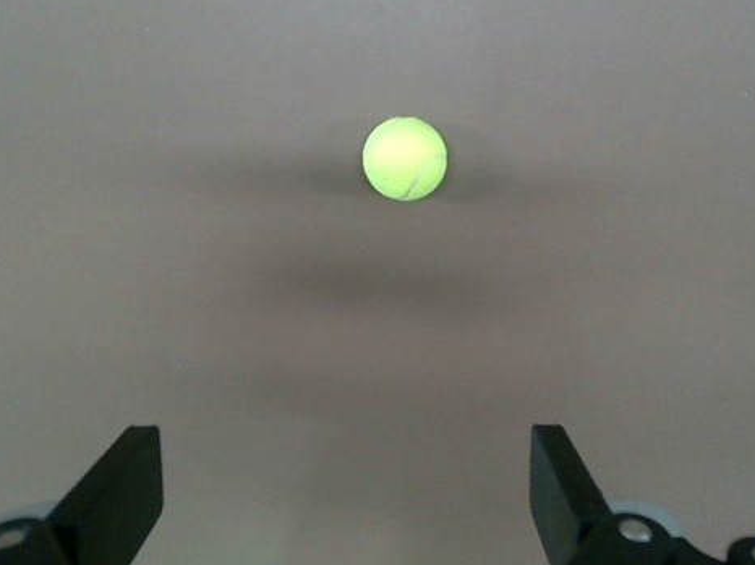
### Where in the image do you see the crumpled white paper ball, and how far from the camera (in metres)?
I don't see any crumpled white paper ball in this image.

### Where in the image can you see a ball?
<402, 157>

